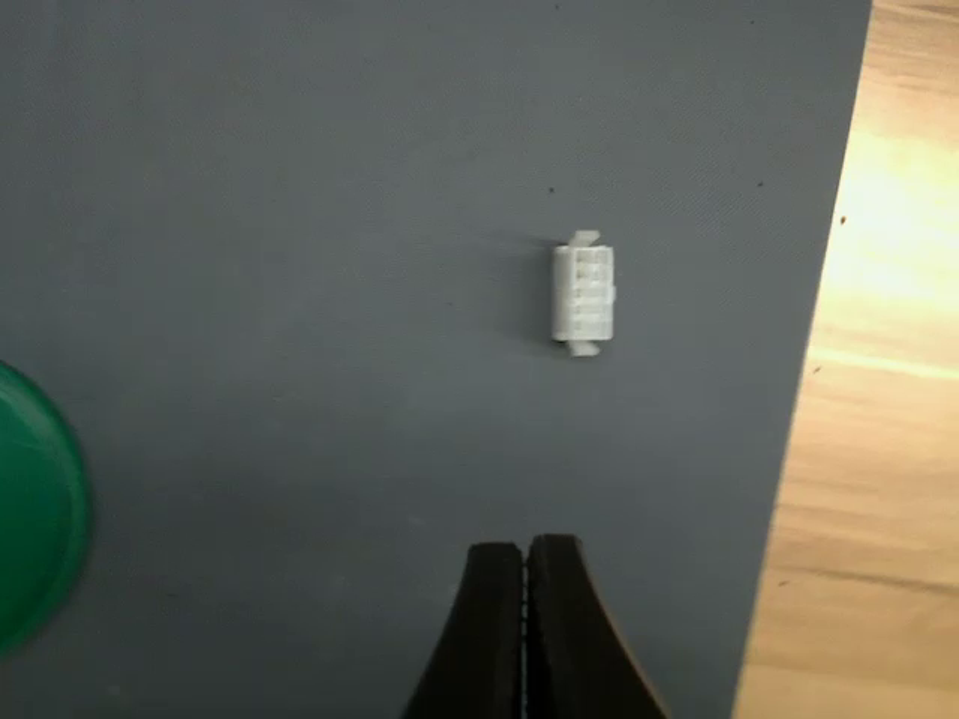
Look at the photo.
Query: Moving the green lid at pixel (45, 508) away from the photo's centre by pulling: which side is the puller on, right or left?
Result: left
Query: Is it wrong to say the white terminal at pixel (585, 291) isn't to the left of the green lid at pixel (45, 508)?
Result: no
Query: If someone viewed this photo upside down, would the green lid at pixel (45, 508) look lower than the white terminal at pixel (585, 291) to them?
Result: no
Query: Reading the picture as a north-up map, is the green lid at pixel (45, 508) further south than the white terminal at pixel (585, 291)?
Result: yes
